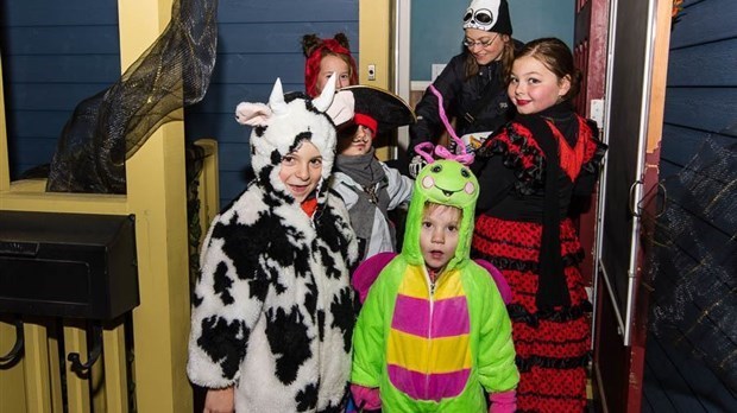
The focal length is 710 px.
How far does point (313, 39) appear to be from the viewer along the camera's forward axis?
312 cm

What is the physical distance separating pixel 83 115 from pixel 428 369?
1.32m

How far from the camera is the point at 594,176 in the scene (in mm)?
2504

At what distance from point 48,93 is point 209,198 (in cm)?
130

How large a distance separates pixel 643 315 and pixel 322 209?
107 centimetres

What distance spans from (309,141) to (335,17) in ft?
5.95

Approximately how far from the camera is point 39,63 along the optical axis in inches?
152

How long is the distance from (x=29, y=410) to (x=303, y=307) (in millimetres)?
1043

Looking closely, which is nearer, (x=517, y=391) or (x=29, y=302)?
(x=29, y=302)

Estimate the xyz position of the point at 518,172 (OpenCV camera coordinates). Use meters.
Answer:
(0.49, -0.11, 2.31)

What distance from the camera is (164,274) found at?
205 cm

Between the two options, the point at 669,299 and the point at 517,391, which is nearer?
the point at 669,299

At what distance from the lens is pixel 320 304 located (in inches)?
78.4

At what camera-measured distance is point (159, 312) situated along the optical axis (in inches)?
81.7

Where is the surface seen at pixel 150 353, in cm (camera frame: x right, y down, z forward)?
(-64, 43, 210)

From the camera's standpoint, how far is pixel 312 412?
199 cm

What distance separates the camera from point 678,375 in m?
2.68

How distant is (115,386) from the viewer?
2.20 metres

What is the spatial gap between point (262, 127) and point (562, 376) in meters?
1.32

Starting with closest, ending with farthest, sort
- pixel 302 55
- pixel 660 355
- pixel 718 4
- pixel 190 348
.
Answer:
pixel 190 348 → pixel 718 4 → pixel 660 355 → pixel 302 55

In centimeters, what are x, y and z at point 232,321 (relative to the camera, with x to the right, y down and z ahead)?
(-36, 30, 186)

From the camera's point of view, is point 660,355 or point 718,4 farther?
point 660,355

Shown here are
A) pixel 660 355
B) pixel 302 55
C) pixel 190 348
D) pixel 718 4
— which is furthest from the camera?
pixel 302 55
